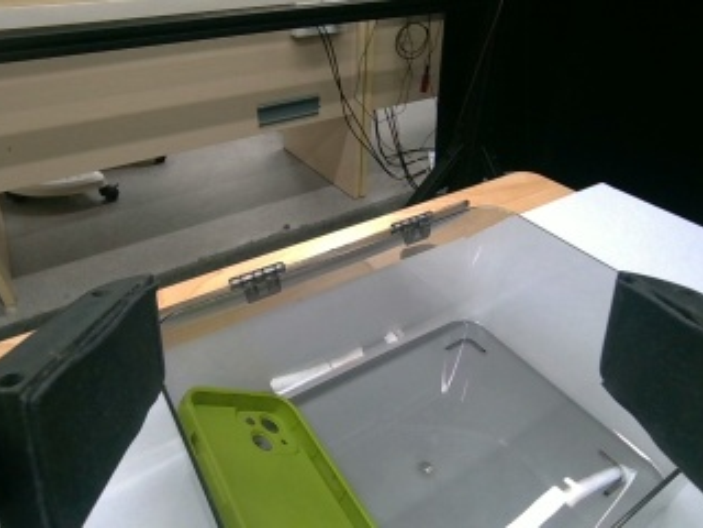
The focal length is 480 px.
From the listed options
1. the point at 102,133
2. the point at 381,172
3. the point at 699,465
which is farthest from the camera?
the point at 381,172

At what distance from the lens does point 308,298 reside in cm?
27.3

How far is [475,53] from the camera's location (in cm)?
128.2

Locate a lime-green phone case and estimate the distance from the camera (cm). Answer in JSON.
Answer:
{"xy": [275, 463], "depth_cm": 24.2}

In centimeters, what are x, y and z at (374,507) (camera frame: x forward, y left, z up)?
(25.0, -1.2, -12.8)

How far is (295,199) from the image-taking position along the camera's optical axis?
1.812 metres

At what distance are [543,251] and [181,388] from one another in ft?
0.742

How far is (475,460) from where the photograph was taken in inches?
10.75

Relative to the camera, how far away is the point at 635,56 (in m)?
1.121

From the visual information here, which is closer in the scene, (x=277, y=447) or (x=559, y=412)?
(x=277, y=447)

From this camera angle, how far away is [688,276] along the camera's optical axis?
422 millimetres

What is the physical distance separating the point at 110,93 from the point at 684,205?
1406 millimetres

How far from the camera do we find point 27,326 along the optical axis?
123.6cm

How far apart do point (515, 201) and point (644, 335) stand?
50.6cm

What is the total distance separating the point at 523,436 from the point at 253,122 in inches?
50.90

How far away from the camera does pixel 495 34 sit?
1230 mm

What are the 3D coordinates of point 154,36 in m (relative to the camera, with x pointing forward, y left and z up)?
(0.862, 0.365, 0.421)

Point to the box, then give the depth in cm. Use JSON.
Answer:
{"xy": [480, 289], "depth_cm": 36.0}

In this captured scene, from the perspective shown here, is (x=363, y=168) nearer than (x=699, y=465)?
No
